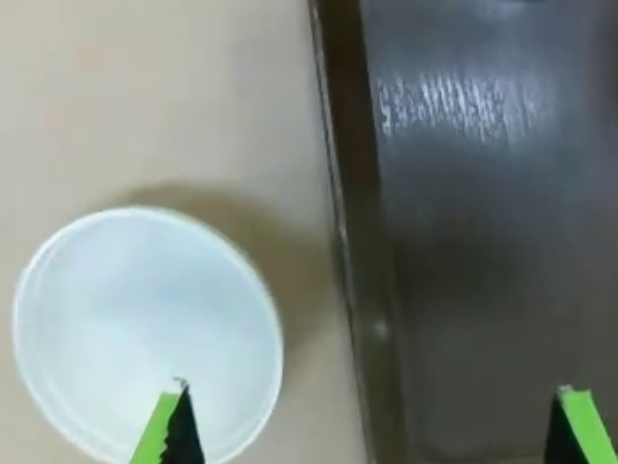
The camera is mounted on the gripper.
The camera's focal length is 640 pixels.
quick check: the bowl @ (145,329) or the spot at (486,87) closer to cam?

That's the spot at (486,87).

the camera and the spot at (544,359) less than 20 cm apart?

No

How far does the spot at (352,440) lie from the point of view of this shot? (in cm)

Around 29.7 cm.

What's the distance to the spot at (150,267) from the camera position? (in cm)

About 27.8 cm.

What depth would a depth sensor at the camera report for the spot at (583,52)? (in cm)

Roughly 24.1 cm from the viewpoint.

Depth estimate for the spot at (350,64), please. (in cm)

I'd estimate 24.6 cm.

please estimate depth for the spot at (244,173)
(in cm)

Roughly 27.2 cm from the viewpoint.

